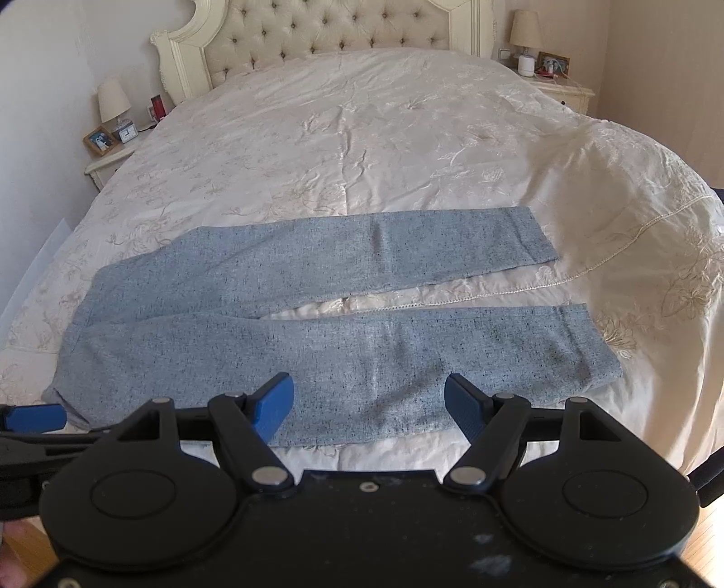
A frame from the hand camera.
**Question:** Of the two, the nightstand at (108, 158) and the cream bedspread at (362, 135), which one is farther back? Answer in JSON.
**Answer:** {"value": "nightstand"}

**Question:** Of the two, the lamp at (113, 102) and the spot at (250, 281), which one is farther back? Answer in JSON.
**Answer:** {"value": "lamp at (113, 102)"}

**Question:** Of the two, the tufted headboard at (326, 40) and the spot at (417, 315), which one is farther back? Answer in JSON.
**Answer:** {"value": "tufted headboard at (326, 40)"}

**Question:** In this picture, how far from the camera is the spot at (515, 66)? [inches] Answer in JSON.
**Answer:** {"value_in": 58.2}

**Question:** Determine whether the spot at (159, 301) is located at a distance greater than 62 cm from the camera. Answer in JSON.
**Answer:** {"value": false}

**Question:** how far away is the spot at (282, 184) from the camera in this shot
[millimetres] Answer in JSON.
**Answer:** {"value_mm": 679}

